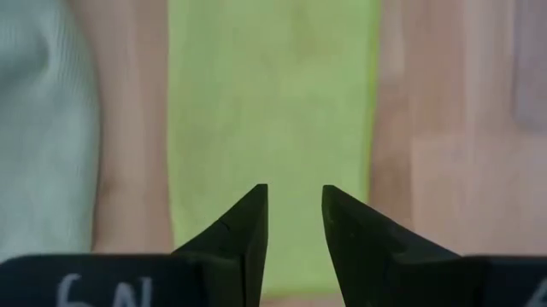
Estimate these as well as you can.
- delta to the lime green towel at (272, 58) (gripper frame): 11 mm left, 51 mm up and 110 mm forward
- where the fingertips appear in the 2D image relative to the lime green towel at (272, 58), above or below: below
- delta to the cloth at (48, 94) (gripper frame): 152 mm left, 31 mm up and 80 mm forward
